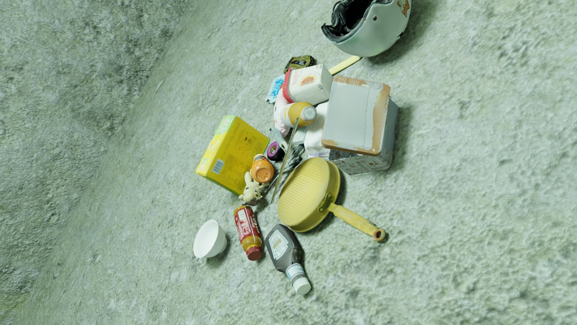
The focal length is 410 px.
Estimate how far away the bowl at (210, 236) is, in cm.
123.9
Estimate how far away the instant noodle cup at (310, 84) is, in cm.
122.1
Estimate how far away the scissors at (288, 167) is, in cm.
117.0
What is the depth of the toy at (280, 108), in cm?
128.0
